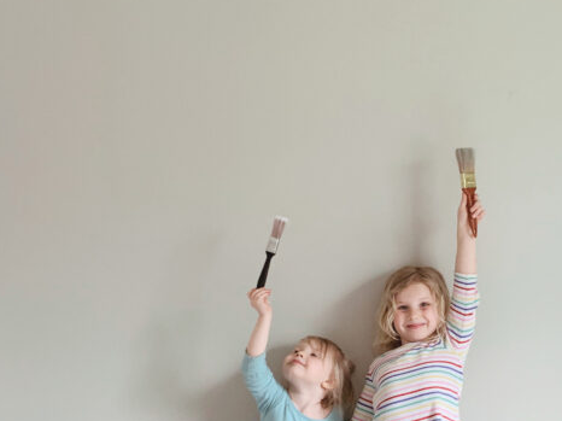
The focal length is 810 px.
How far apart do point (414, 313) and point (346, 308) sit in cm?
20

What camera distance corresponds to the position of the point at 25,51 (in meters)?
2.05

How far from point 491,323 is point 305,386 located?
47cm

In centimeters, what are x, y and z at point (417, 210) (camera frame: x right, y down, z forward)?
(33, 0, 191)

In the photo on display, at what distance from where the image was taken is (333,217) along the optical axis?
6.37 feet

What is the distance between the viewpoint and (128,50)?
2009 mm

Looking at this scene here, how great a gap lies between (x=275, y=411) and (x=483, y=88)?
2.96 ft

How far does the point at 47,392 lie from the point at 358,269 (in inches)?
33.4

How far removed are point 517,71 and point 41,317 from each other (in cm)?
131

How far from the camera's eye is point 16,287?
81.9 inches

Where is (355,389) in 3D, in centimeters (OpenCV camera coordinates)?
(18, 44, 196)

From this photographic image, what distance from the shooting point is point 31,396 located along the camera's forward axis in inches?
82.1

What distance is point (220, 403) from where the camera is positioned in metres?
2.01

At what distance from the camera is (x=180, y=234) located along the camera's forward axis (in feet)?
6.58

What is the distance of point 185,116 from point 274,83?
23 cm

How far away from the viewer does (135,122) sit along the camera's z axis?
6.60ft

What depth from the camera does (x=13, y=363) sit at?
6.86 feet

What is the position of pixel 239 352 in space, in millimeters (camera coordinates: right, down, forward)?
(-101, 353, 1992)
